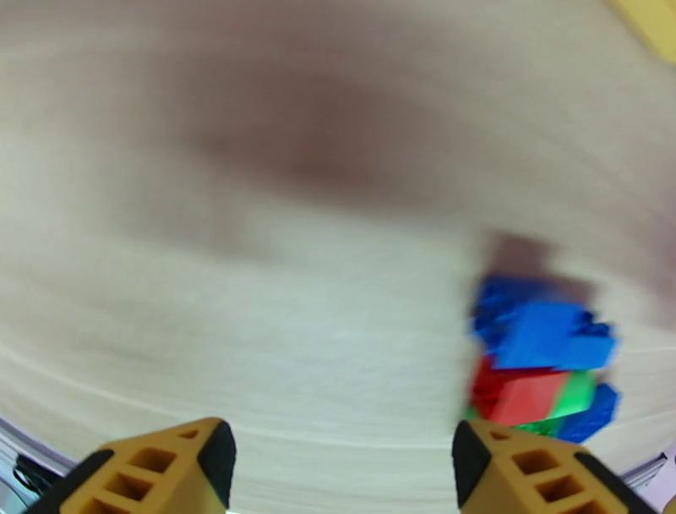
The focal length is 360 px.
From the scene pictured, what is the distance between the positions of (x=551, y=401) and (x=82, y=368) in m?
0.256

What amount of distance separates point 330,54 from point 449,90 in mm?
50

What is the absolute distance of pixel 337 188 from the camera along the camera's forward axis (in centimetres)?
13.6

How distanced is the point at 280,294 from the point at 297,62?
95 millimetres

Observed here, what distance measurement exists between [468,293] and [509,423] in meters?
0.072

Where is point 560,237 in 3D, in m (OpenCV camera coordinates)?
(0.112, -0.013, 0.154)

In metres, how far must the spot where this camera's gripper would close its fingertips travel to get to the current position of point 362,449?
0.111

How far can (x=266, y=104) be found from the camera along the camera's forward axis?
0.123m

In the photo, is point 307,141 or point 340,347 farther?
point 340,347

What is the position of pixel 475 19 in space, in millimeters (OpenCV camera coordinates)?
(58, -107, 116)

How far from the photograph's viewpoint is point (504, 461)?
2.53 inches

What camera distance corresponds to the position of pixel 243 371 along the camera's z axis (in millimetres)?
159

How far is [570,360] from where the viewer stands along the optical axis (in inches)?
5.59

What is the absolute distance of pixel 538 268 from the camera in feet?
0.518

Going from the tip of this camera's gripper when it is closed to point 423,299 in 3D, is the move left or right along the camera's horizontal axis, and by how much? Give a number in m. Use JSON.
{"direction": "right", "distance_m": 0.035}

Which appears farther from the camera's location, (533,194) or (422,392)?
(422,392)

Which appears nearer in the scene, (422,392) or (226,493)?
(226,493)

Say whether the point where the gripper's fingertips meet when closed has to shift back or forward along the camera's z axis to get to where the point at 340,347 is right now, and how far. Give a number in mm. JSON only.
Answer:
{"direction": "forward", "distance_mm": 69}

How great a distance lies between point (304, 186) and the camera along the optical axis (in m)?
0.135

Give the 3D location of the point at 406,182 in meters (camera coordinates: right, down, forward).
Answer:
(0.026, -0.033, 0.138)

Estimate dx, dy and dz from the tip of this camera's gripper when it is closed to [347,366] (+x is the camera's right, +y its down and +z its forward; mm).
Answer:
(1, 0, 73)

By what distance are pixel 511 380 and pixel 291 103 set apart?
0.489 feet

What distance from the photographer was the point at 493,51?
0.122m

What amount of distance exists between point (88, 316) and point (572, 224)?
9.89 inches

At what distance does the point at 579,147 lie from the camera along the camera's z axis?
0.457 feet
